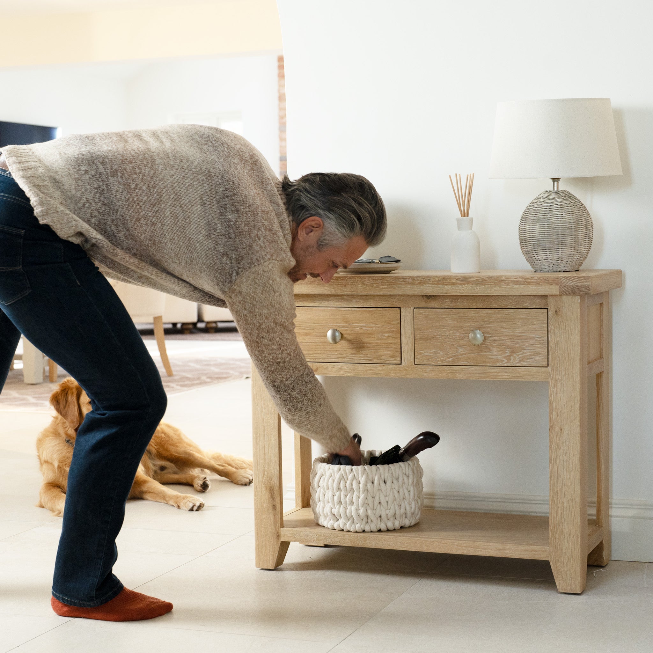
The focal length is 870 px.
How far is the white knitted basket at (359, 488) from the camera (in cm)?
204.9
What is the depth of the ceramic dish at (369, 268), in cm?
212.1
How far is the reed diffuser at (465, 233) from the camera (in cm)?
212.5
